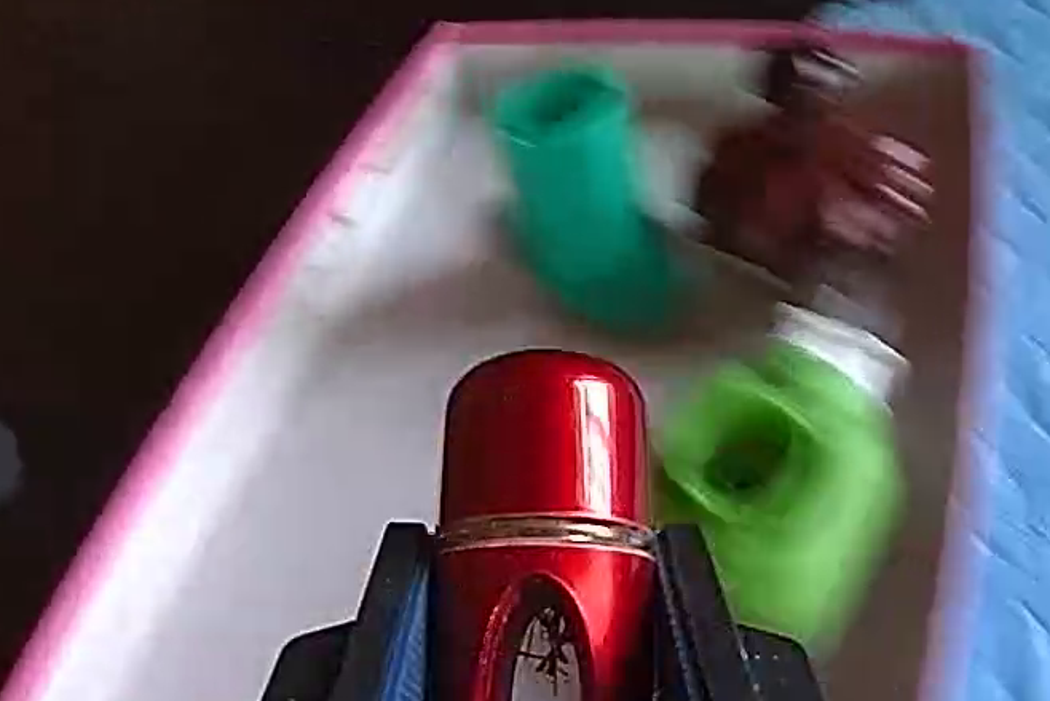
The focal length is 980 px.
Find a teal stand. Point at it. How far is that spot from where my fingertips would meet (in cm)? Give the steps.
Where the fingertips would meet: pixel (549, 558), depth: about 12.9 cm
Teal stand: pixel (588, 200), depth: about 25.5 cm
Forward = object depth - fingertip depth = 25.5 - 12.9 = 12.6 cm
Right of the fingertips: about 1.1 cm
Down from the fingertips: about -6.0 cm
Straight-line distance = sqrt(forward^2 + right^2 + down^2) = sqrt(12.6^2 + 1.1^2 + (-6.0)^2) = 14.0 cm
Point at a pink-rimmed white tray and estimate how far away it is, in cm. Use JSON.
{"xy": [181, 487], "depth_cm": 24.0}
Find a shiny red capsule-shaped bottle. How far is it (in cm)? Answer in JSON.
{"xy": [548, 647], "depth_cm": 10.3}
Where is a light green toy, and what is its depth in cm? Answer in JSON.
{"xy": [779, 487], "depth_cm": 18.0}
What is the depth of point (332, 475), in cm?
25.2
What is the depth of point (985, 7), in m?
0.336
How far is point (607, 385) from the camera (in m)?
0.116
